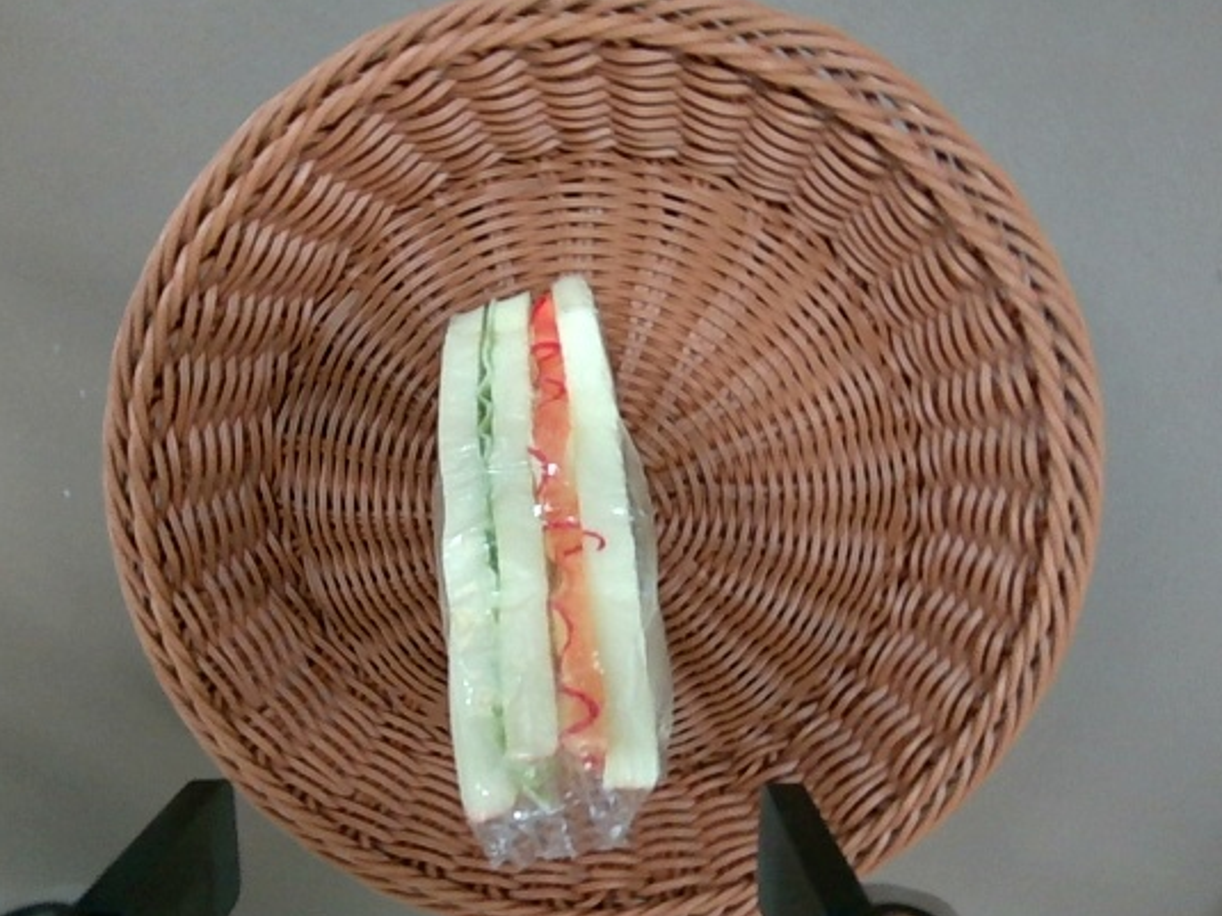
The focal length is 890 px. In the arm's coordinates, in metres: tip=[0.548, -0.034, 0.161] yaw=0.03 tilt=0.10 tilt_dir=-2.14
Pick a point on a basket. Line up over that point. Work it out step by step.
Basket: pixel (907, 412)
Spot straight below the gripper: (526, 696)
Offset right in the image ≈ 0.117 m
Offset up in the image ≈ 0.052 m
Image right, in the arm's axes = (cos(yaw), sin(yaw)) = (cos(0.03), sin(0.03)) = (1.000, 0.030)
Image up, in the arm's axes = (-sin(yaw), cos(yaw)) = (-0.030, 1.000)
Move = offset right · image right + offset up · image up = 0.117 · (1.000, 0.030) + 0.052 · (-0.030, 1.000) = (0.115, 0.056) m
New position = tip + move = (0.548, -0.034) + (0.115, 0.056) = (0.663, 0.022) m
Distance to move = √(0.115² + 0.056²) = 0.128 m
Lined up before moving (within 0.02 m)? 0.128 ≥ 0.02, so no
